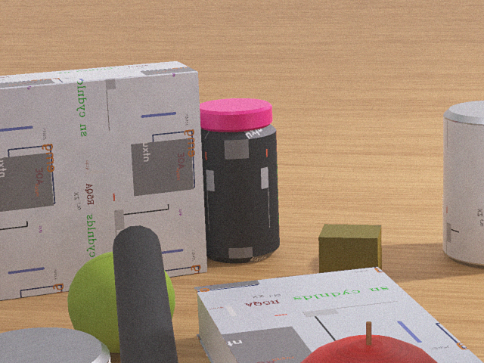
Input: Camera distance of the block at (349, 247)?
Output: 82.4cm
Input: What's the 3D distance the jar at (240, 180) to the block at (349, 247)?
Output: 10.1cm
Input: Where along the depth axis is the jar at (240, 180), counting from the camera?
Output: 87.2cm
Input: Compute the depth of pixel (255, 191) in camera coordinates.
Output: 87.8cm
